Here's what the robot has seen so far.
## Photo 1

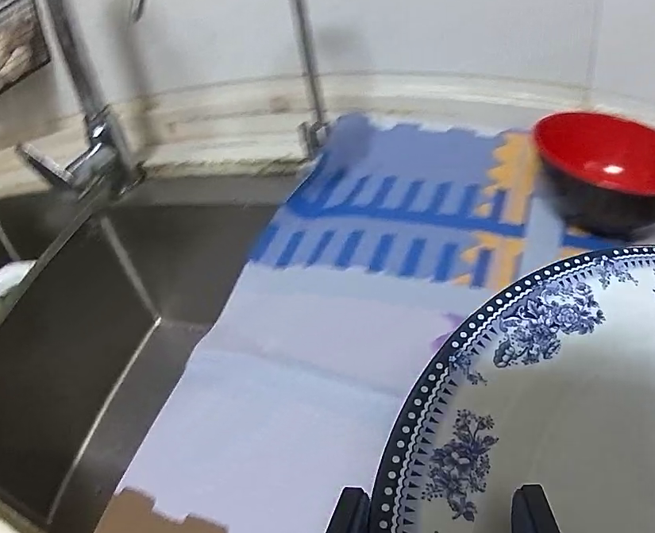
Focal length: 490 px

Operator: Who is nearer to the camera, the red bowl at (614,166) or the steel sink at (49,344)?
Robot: red bowl
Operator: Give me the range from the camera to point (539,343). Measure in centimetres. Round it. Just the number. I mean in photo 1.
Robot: 13
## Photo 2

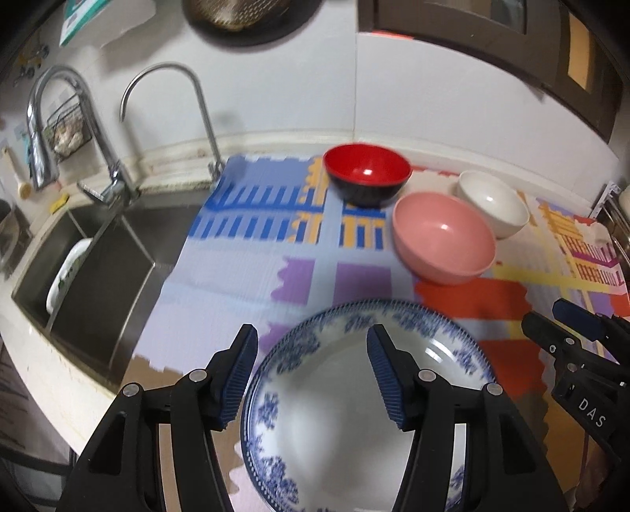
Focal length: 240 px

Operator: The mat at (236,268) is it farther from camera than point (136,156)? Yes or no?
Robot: no
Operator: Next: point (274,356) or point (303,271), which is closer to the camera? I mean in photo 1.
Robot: point (274,356)
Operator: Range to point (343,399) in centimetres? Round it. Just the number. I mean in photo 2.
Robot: 17
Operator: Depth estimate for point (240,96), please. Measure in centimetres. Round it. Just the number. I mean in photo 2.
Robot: 33
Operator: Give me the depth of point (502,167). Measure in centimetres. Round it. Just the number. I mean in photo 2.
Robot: 34
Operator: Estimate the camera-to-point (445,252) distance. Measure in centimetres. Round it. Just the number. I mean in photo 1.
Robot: 32
